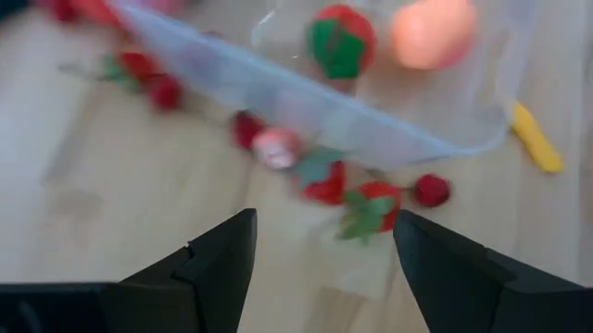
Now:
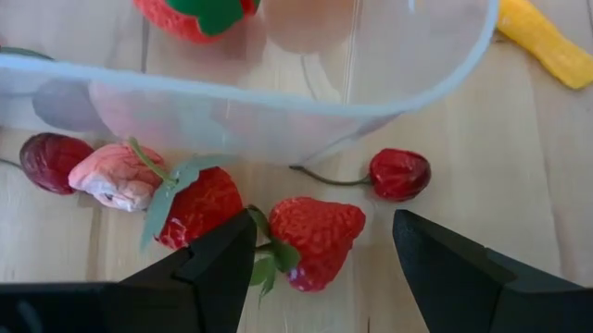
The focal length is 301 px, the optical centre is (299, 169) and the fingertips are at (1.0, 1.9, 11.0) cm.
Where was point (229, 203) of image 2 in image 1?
[342, 181]
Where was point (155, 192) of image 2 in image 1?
[302, 161]
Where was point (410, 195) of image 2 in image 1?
[436, 205]
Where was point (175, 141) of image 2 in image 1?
[314, 133]
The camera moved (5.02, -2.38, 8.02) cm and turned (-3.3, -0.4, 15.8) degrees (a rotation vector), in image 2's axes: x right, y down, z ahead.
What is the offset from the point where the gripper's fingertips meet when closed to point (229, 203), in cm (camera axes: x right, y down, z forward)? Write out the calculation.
Match in image 1: (342, 181)
Lens distortion: small
Corrected for the turn = (342, 181) rotated by (3.3, 0.4, -15.8) degrees = (343, 151)
Disparity in x = 343 - 229 = 114 px
Pixels from centre = 343 - 299 = 44 px
Depth = (focal length * move right - pixels from centre * move ahead) / disparity = (301 * 5.02 - 44 * 8.02) / 114 = (1511.02 - 352.88) / 114 = 1158.14 / 114 = 10.2 cm
Right of the camera = (x - centre x) * depth / focal length = (229 - 299) * 10.2 / 301 = -2.4 cm
Down from the camera = (y - centre y) * depth / focal length = (203 - 169) * 10.2 / 301 = 1.2 cm
From the fingertips = (right, down, depth) - fingertips = (-2.4, 1.2, 10.2) - (1.0, 1.9, 11.0) = (-3.4, -0.7, -0.8) cm
If I closed now, would that point be between the fingertips? maybe
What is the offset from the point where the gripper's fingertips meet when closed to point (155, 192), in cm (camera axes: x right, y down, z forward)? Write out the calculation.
Match in image 1: (302, 161)
Lens distortion: small
Corrected for the turn = (302, 161) rotated by (3.3, 0.4, -15.8) degrees = (299, 143)
Disparity in x = 299 - 155 = 144 px
Pixels from centre = 299 - 299 = 0 px
Depth = (focal length * move right - pixels from centre * move ahead) / disparity = (301 * 5.02 - 0 * 8.02) / 144 = (1511.02 - 0) / 144 = 1511.02 / 144 = 10.5 cm
Right of the camera = (x - centre x) * depth / focal length = (155 - 299) * 10.5 / 301 = -5.0 cm
Down from the camera = (y - centre y) * depth / focal length = (192 - 169) * 10.5 / 301 = 0.8 cm
From the fingertips = (right, down, depth) - fingertips = (-5.0, 0.8, 10.5) - (1.0, 1.9, 11.0) = (-6.0, -1.1, -0.5) cm
If I closed now, would that point be between the fingertips? no
